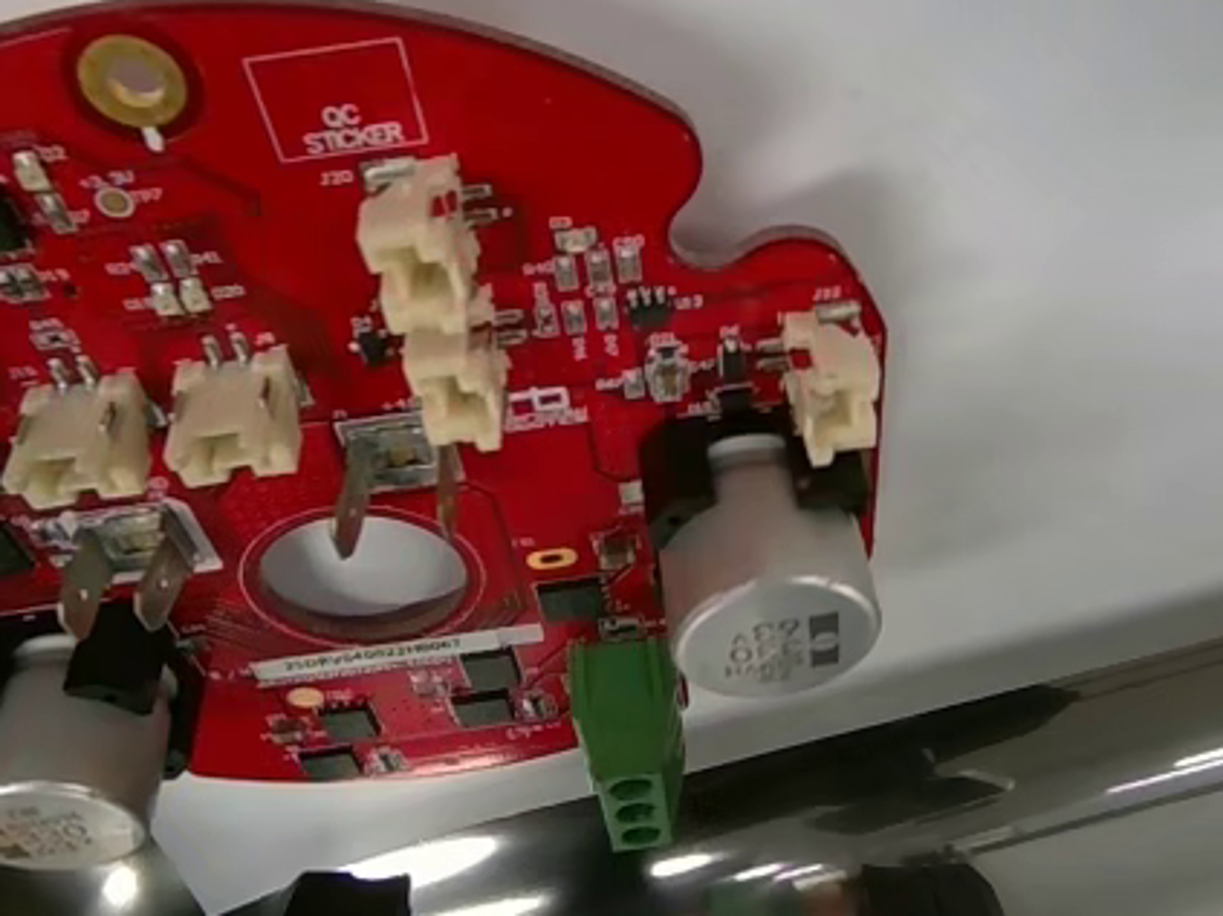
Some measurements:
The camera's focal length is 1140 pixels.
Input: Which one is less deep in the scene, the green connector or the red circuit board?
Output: red circuit board
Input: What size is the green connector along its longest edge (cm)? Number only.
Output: 2
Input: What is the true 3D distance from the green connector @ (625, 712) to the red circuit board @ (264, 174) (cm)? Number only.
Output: 6
